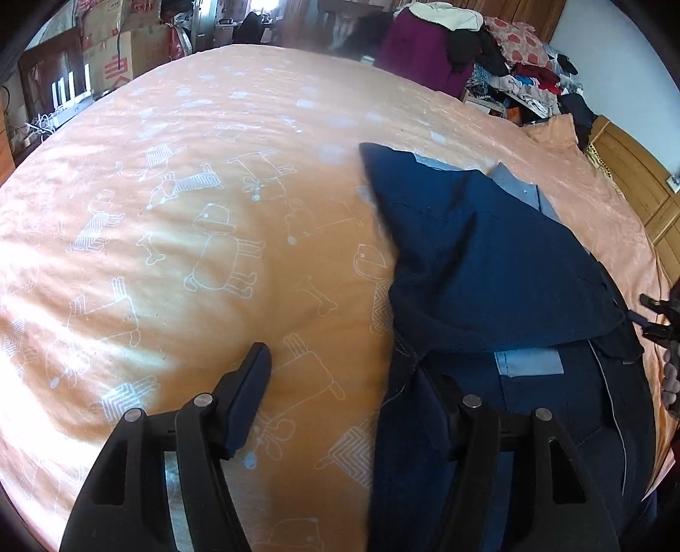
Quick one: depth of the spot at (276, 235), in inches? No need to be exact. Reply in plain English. The range from the camera to the spot at (276, 235) is 6 inches.
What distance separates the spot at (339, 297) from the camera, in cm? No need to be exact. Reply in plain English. The range from the camera to the spot at (339, 297) is 14 centimetres.
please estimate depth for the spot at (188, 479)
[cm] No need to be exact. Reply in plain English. In this image, the depth of the spot at (188, 479) is roughly 4 centimetres.
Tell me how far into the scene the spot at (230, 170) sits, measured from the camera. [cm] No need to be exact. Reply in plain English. The distance from the camera to the spot at (230, 170) is 17 centimetres.
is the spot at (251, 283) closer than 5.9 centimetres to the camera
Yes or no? no
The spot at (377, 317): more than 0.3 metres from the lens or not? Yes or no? no
